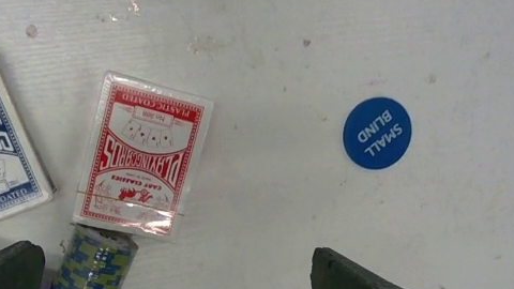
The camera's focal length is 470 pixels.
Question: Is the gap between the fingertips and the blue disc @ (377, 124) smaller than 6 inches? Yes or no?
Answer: no

